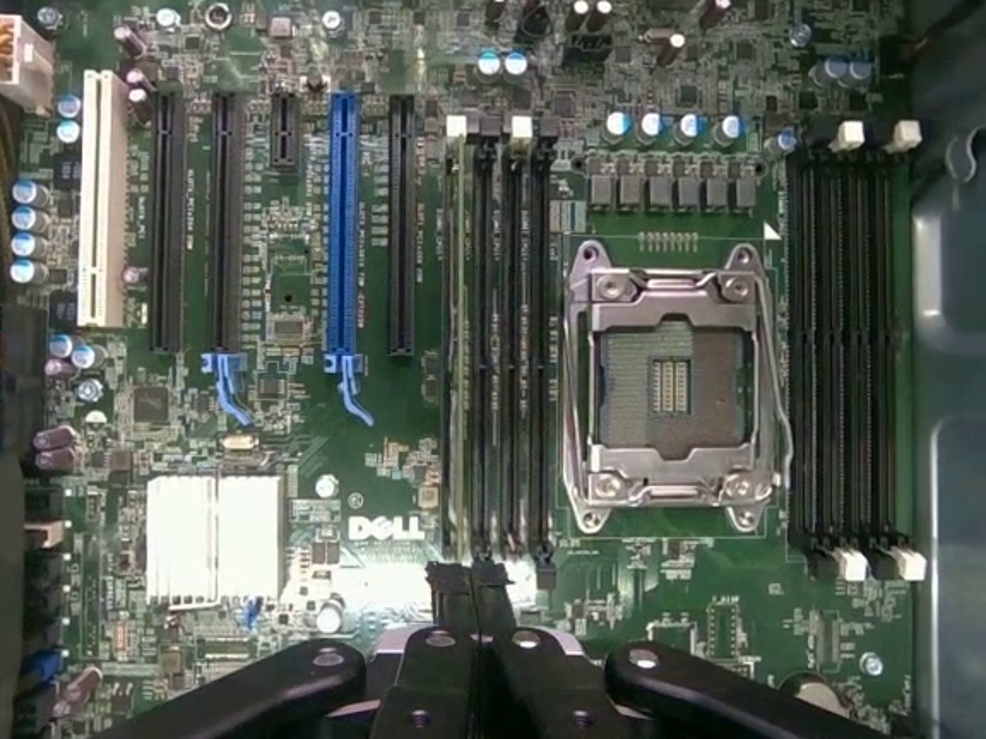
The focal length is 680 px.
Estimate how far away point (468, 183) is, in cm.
24.1
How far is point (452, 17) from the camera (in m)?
0.24
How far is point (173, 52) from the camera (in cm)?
24.1
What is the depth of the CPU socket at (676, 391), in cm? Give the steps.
True size ~ 8.4 cm
Opposite edges: (676, 271), (676, 507)
Size in pixels = 507 - 271 = 236 px
Distance from the camera = focal length * true size / size in pixels = 680 * 8.4 / 236 = 24.2 cm
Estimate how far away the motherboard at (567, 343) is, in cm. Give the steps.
True size ~ 30.5 cm
Opposite edges: (52, 348), (906, 341)
Size in pixels = sqrt((906 - 52)**2 + (348 - 341)**2) = 854 px
Distance from the camera = focal length * true size / size in pixels = 680 * 30.5 / 854 = 24.3 cm
